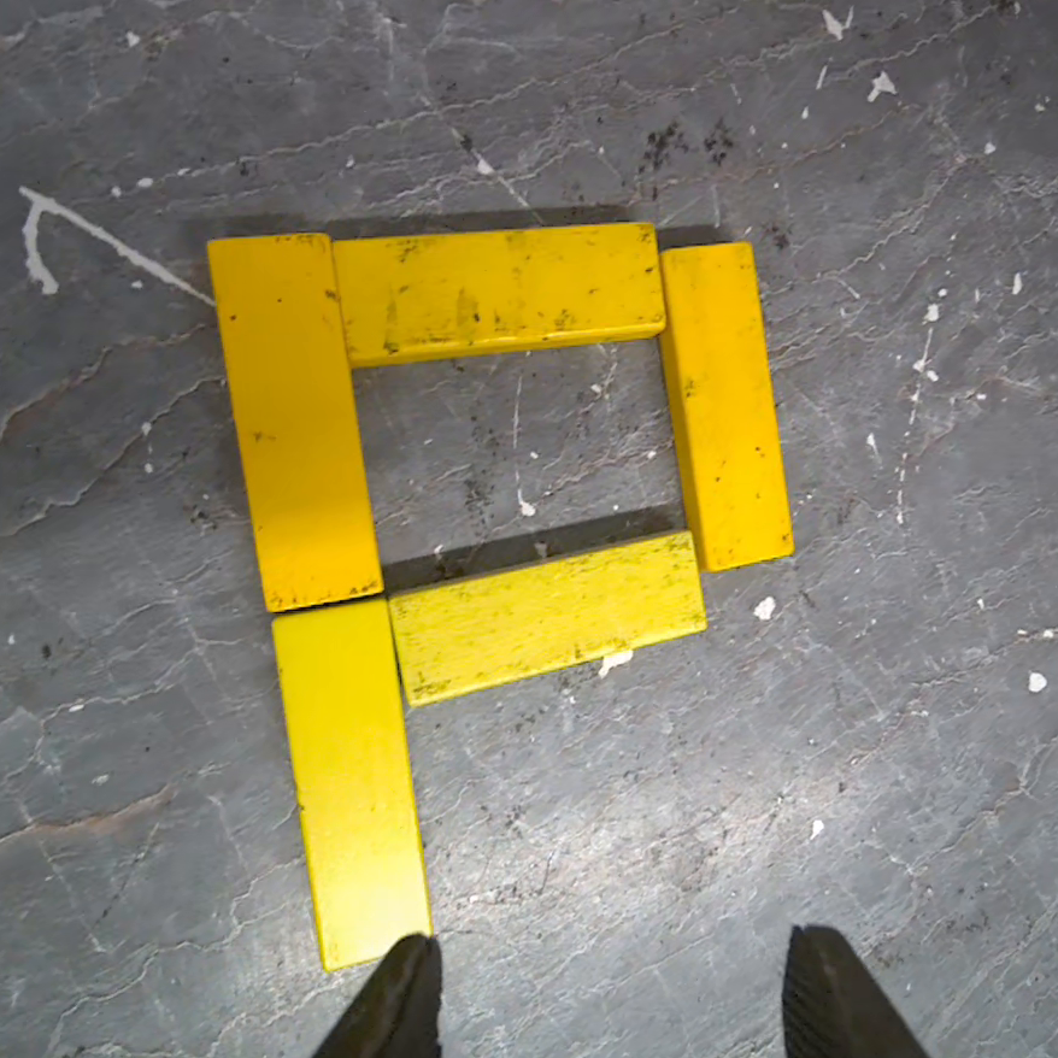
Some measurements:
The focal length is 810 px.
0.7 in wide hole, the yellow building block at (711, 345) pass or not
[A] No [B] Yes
A
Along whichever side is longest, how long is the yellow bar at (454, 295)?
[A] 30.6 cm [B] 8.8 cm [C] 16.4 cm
B
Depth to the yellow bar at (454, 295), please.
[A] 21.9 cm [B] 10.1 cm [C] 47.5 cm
A
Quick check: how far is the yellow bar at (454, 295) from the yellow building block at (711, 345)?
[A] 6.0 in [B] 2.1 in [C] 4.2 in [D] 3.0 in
D
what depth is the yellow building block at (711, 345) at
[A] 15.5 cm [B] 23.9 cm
B
